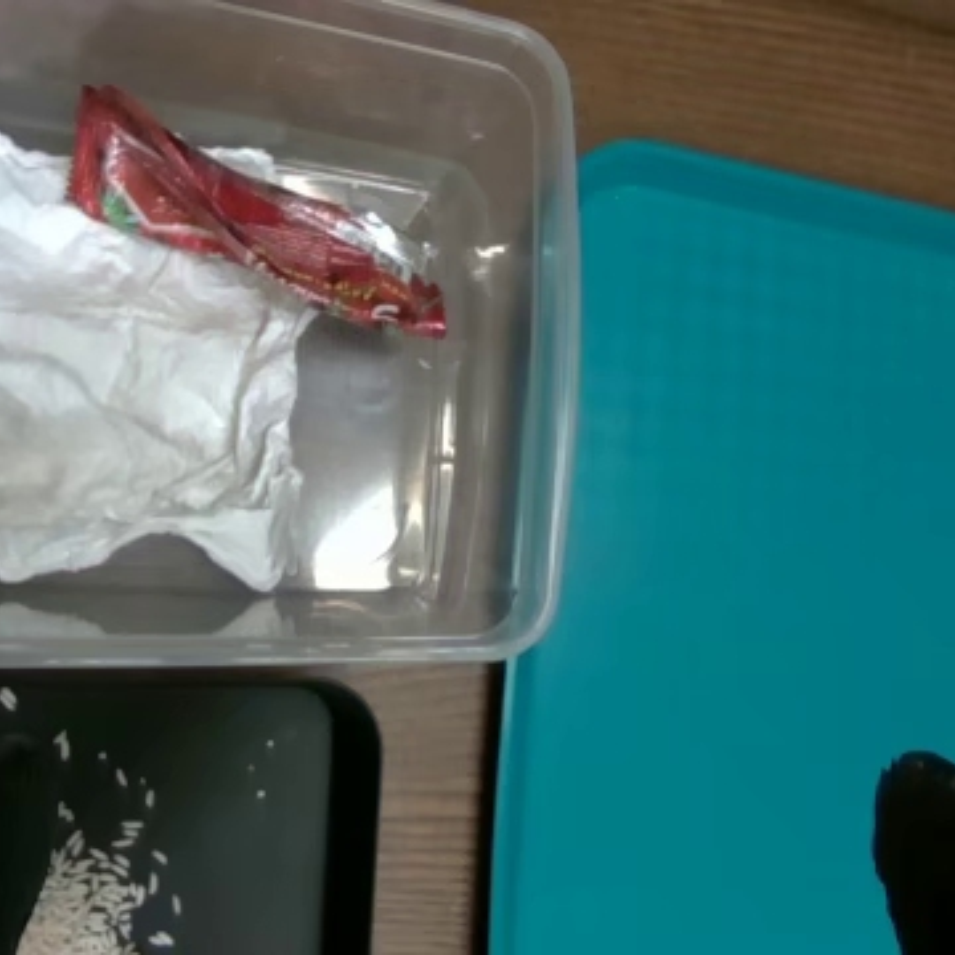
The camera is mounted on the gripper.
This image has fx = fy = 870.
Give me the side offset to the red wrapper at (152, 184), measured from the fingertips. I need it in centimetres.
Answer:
Something like 10.4 cm left.
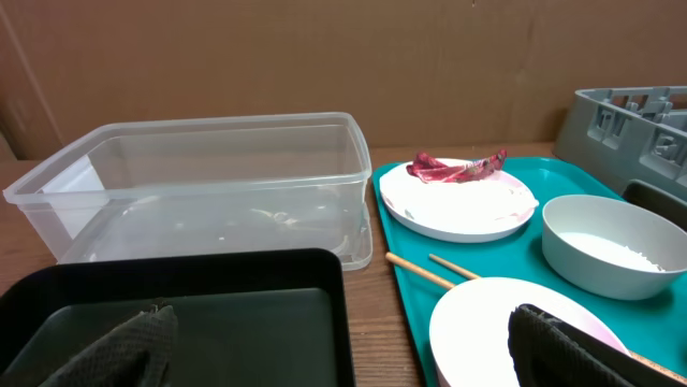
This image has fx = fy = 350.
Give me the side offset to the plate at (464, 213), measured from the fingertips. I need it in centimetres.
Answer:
Something like 14.3 cm right.
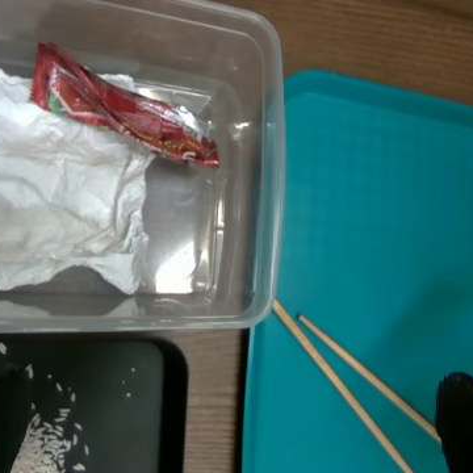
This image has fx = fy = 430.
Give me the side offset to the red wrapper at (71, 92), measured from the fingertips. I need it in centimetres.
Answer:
Something like 10.9 cm left.
